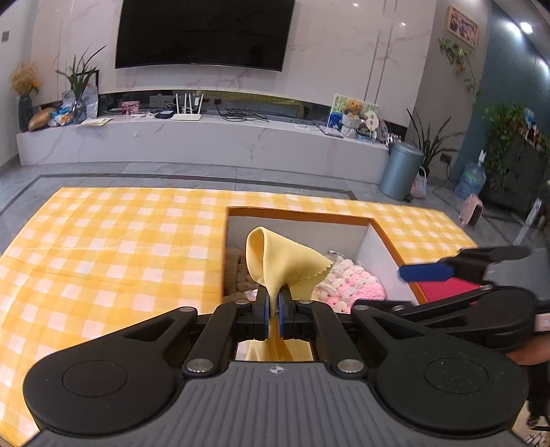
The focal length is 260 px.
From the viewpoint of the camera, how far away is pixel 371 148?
1751 millimetres

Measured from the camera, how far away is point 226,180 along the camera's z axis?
1.572m

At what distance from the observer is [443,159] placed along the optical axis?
7.143 feet

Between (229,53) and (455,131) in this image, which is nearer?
(229,53)

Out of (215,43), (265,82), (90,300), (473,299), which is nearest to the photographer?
(473,299)

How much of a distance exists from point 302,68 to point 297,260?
1891 mm

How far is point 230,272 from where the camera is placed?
31.7 centimetres

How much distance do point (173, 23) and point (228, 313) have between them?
193.8cm

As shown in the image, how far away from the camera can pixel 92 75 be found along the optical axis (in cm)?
134.3

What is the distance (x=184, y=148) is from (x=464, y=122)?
2.624 metres

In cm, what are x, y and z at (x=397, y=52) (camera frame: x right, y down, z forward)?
(97.1, -144.1, 152.4)

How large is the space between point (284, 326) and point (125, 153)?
191.3 centimetres

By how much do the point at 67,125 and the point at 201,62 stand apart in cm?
114.9

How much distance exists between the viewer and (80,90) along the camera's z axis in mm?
1291

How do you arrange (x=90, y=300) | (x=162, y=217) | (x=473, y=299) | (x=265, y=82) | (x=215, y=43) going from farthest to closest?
1. (x=265, y=82)
2. (x=215, y=43)
3. (x=162, y=217)
4. (x=90, y=300)
5. (x=473, y=299)

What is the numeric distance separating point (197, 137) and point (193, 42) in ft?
2.288

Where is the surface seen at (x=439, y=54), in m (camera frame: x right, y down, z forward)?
(1.445, -1.577, 1.521)

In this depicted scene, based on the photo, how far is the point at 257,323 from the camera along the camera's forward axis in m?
0.102

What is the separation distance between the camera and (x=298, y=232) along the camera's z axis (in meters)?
0.365

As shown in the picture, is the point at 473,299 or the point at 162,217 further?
the point at 162,217

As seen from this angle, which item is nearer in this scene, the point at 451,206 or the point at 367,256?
the point at 367,256

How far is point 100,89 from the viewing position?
4.775 ft

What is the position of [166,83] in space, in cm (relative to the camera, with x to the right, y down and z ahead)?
(-81.3, -109.8, 154.5)
